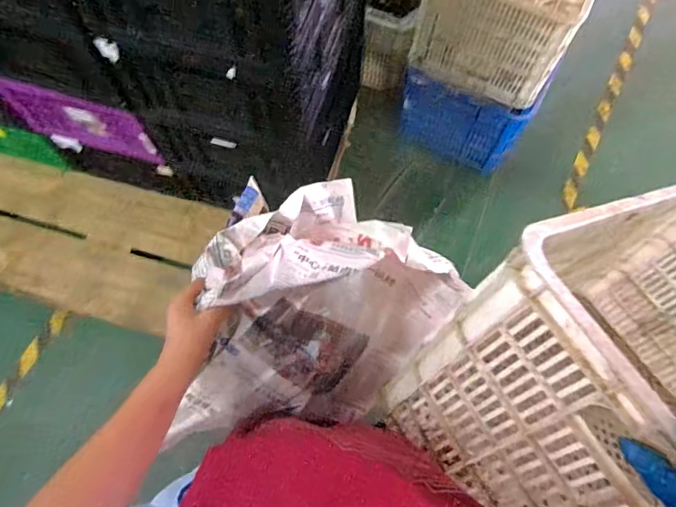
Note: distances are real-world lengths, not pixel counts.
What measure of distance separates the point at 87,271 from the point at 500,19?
4.710 feet

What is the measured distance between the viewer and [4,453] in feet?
4.66

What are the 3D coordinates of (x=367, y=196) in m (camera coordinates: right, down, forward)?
(0.113, -0.221, 1.760)

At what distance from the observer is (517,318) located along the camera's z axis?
406 mm

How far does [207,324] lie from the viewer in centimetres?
51.1

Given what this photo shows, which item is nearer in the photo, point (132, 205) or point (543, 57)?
point (543, 57)

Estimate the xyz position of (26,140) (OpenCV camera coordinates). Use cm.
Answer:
(-100.1, -36.4, 145.5)

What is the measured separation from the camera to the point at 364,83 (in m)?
1.72

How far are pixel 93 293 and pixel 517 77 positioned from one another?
57.88 inches

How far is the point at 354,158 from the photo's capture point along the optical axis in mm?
1826

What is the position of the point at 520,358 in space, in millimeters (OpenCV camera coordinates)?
(167, 96, 414)

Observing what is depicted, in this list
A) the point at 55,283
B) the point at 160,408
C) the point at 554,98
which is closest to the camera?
the point at 160,408

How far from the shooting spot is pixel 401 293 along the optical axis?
67.6cm

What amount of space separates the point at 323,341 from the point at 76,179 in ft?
4.13

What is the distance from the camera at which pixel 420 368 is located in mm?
527

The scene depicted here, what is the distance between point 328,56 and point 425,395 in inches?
31.64

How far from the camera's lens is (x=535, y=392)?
16.08 inches

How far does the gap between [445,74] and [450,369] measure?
120.1 cm

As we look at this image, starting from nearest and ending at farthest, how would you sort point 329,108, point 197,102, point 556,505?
1. point 556,505
2. point 197,102
3. point 329,108

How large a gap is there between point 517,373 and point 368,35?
4.951 ft

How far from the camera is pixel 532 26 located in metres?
1.19

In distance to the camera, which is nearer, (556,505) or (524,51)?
(556,505)

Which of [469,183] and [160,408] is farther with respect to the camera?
[469,183]
